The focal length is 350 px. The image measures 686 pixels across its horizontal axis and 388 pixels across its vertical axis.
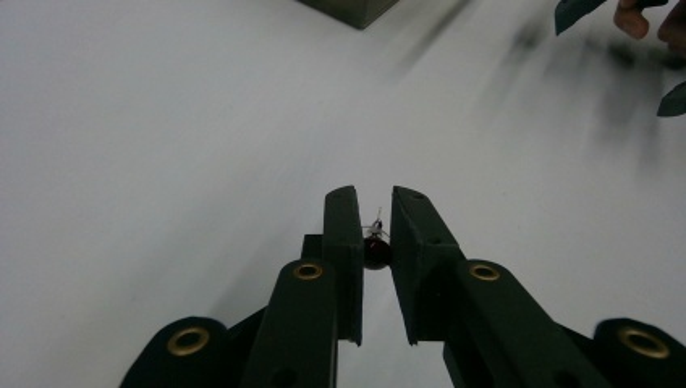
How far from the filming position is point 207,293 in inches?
6.24

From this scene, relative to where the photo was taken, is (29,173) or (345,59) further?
(345,59)

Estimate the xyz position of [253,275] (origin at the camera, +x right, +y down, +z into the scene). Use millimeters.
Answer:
(-42, 38, 165)

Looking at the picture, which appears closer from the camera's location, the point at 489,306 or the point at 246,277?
the point at 489,306

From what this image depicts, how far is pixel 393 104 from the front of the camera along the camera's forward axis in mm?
235

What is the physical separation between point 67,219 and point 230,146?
87mm

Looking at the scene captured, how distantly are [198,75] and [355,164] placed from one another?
0.12 metres

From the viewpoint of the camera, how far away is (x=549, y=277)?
0.18 m

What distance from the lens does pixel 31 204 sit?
173mm

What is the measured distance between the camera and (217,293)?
15.9 cm

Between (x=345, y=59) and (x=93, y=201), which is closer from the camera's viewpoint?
(x=93, y=201)

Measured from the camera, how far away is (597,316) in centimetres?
17.1

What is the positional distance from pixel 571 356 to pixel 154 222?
17.8 centimetres

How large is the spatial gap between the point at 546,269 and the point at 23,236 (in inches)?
10.12

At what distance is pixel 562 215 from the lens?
200 mm

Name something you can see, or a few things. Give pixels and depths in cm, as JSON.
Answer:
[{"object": "small dark bead", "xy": [376, 249], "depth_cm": 9.7}]

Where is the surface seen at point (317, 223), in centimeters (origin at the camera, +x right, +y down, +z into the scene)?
(-1.3, 1.5, 18.2)

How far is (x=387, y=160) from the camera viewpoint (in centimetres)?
20.9
